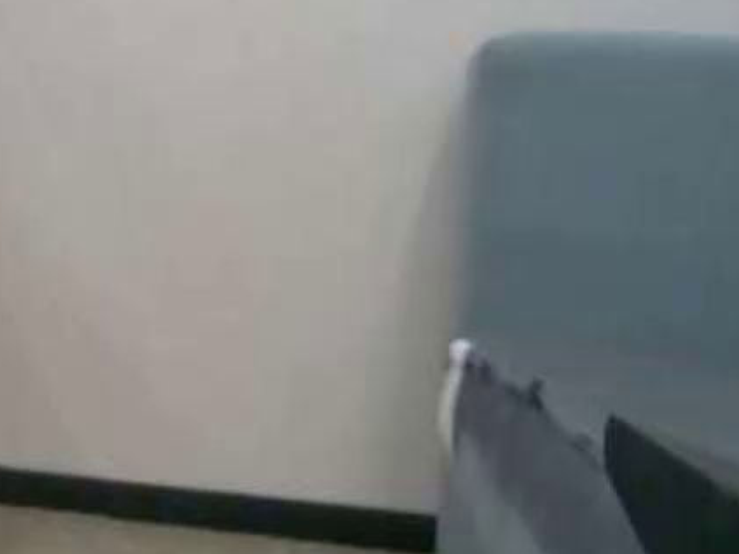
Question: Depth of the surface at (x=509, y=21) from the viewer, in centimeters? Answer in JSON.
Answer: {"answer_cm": 130.8}

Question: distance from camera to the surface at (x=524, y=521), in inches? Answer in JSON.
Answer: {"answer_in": 25.5}

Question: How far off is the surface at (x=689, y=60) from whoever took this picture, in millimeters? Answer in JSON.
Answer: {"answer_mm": 1164}

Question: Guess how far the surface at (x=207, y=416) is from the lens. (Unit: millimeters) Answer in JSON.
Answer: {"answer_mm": 1316}

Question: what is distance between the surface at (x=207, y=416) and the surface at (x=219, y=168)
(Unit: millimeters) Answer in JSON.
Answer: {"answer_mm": 287}

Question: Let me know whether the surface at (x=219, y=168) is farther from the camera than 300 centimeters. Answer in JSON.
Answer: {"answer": false}

